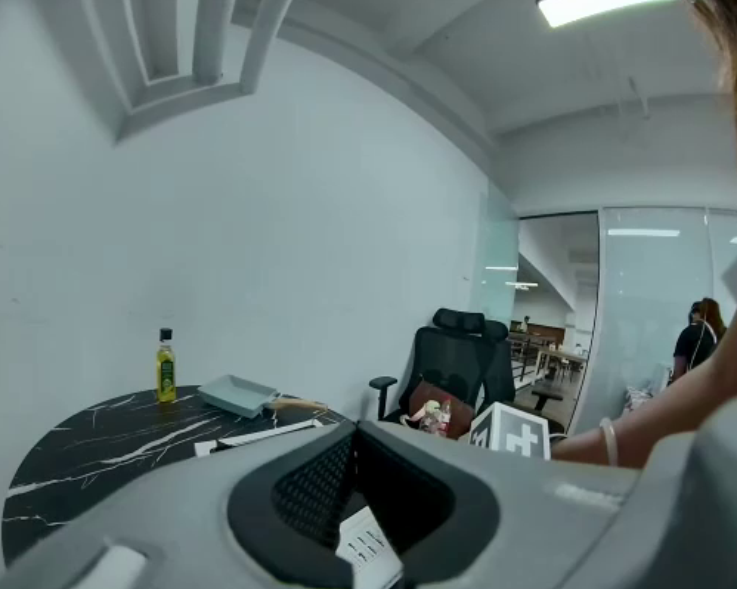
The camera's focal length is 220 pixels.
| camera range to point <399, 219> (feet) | 5 |
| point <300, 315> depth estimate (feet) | 3 |
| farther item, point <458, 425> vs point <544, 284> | point <544, 284> |
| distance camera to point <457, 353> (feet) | 5 |
